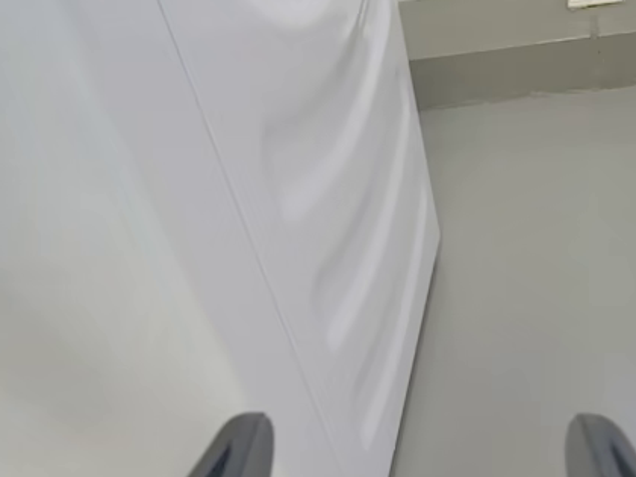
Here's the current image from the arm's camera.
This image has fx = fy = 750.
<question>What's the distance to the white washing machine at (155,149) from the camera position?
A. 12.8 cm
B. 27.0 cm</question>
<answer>B. 27.0 cm</answer>
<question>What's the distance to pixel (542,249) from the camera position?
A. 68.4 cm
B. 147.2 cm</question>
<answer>A. 68.4 cm</answer>
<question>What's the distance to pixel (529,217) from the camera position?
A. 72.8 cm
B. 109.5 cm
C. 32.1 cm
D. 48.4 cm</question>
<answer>A. 72.8 cm</answer>
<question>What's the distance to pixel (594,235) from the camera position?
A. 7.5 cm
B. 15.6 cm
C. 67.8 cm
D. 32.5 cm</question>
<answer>C. 67.8 cm</answer>
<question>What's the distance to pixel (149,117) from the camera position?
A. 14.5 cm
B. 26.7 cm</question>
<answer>B. 26.7 cm</answer>
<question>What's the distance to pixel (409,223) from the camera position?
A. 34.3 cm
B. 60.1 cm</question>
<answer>B. 60.1 cm</answer>
